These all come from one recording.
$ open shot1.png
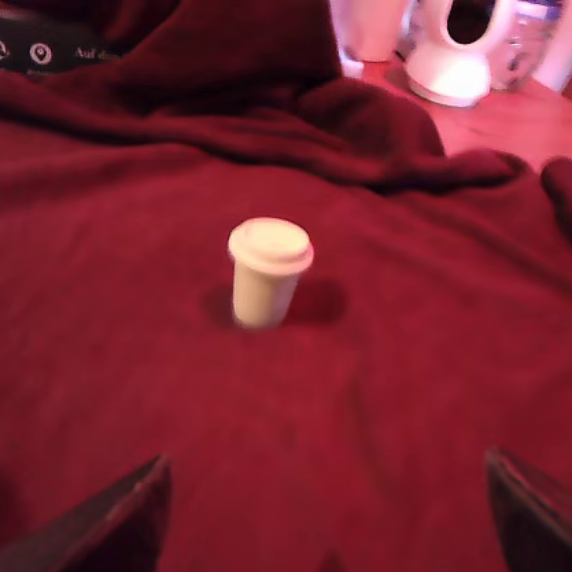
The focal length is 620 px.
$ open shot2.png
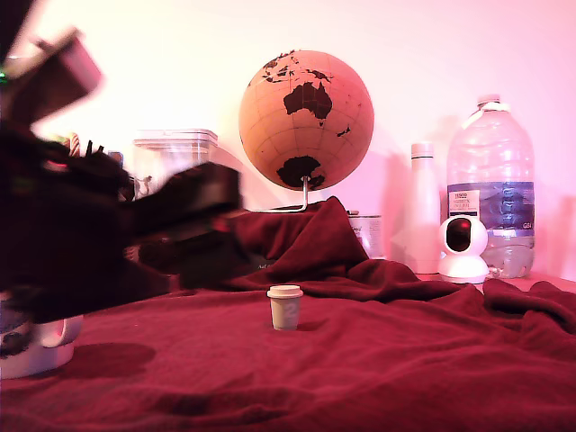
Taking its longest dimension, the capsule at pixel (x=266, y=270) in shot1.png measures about 4.7 centimeters.
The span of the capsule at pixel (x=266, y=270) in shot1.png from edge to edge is 2.9 centimeters.
